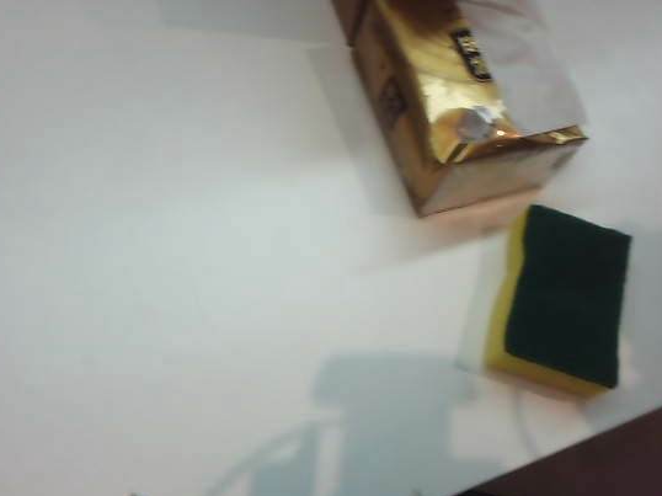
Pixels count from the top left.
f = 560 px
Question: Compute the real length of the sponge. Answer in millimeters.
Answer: approx. 105 millimetres

